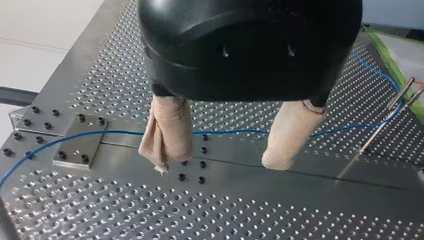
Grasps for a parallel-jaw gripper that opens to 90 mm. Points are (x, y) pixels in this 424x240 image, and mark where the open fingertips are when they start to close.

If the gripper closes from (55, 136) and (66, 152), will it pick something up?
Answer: Yes

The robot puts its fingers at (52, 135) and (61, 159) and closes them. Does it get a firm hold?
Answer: Yes

